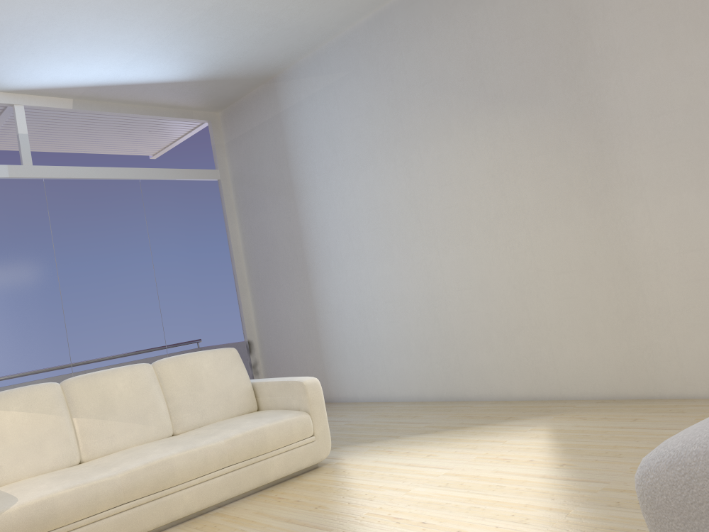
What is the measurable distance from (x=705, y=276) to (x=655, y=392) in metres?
0.85

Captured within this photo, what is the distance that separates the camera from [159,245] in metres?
6.94

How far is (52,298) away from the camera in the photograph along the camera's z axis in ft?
20.0

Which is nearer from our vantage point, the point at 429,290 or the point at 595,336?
the point at 595,336

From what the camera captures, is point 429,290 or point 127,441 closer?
point 127,441

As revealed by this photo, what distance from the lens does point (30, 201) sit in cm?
611

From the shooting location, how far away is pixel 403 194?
5701mm

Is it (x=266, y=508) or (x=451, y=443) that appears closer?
(x=266, y=508)

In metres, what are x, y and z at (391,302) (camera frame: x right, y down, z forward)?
(0.34, 0.34, 5.92)

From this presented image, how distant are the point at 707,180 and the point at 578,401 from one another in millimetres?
1764

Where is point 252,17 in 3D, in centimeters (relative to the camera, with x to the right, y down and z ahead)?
(-89, -215, 545)

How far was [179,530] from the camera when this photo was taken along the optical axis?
3.24 meters

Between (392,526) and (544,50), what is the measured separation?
11.5 feet

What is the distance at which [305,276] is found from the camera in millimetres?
6802

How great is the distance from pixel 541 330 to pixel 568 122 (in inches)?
61.5

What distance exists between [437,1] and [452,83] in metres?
0.71

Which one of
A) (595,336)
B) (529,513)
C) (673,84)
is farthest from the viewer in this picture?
(595,336)

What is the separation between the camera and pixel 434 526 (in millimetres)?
2673

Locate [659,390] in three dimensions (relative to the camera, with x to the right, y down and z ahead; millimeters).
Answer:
(2050, 836, 4216)

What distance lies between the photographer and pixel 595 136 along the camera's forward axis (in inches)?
173

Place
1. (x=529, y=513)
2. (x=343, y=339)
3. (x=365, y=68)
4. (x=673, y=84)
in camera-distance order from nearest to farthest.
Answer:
(x=529, y=513)
(x=673, y=84)
(x=365, y=68)
(x=343, y=339)

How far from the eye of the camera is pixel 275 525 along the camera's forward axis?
305cm

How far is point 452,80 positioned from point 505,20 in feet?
2.05
